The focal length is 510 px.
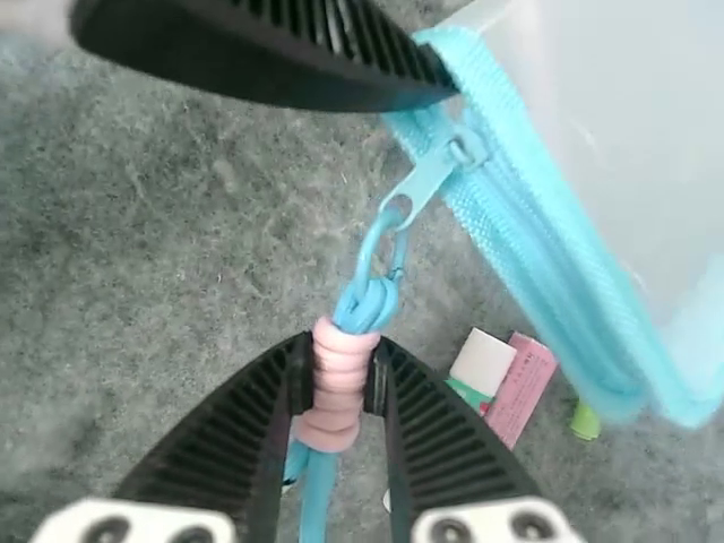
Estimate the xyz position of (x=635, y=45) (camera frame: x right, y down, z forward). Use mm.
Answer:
(111, -95, 216)

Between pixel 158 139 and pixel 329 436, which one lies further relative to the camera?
pixel 158 139

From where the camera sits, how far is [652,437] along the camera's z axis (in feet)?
0.752

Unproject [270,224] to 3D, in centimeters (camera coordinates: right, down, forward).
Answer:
(-4.0, -1.9, 20.1)

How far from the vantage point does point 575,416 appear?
0.732ft

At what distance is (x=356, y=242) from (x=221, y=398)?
0.110 meters

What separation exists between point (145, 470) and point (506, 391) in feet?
0.500

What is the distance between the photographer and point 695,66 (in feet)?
0.725

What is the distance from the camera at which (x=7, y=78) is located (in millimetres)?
186

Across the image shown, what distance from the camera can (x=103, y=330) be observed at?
0.197 meters

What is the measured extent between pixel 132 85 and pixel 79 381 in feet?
0.375

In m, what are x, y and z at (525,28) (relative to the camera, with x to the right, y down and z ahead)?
(0.062, -0.099, 0.208)

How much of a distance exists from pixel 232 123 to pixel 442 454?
152mm

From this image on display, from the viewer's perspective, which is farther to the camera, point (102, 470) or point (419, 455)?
point (102, 470)

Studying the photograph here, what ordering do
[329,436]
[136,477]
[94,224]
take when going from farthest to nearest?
[94,224] > [329,436] > [136,477]

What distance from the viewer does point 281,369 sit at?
120 millimetres

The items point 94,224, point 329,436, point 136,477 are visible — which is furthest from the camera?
point 94,224

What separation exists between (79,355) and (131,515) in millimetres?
146

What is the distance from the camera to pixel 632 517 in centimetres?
23.1

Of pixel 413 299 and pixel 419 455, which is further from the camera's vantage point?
pixel 413 299

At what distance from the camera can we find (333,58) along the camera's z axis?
0.085m

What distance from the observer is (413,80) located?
102mm
